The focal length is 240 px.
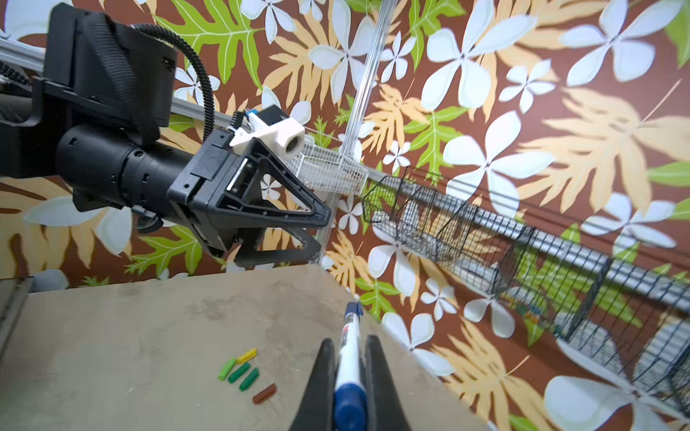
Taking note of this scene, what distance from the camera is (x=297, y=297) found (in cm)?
72.4

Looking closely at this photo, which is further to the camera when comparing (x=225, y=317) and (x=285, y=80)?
(x=285, y=80)

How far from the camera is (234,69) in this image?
1.951 feet

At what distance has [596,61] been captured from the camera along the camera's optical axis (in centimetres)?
43.9

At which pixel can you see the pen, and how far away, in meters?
(349, 347), 0.085 meters

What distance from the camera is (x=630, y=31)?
409 mm

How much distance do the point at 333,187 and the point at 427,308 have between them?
16.10 inches

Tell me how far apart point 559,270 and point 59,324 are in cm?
92.9

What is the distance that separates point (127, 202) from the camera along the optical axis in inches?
7.28

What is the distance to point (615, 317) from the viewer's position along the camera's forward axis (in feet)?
1.357

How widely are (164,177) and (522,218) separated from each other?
605 mm

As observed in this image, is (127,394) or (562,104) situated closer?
(127,394)

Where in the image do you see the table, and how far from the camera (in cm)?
(111, 336), 44.4 cm

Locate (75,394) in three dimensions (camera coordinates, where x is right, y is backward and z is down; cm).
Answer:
(-39.0, -35.2, 24.5)

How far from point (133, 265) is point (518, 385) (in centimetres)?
92.7

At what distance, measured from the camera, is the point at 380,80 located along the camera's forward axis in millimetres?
813

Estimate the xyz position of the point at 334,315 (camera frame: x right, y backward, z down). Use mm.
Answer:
(-27, -696, 274)

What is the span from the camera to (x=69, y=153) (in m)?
0.174

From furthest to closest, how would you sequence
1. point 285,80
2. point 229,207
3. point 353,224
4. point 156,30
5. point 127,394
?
point 353,224 > point 285,80 > point 127,394 > point 156,30 > point 229,207
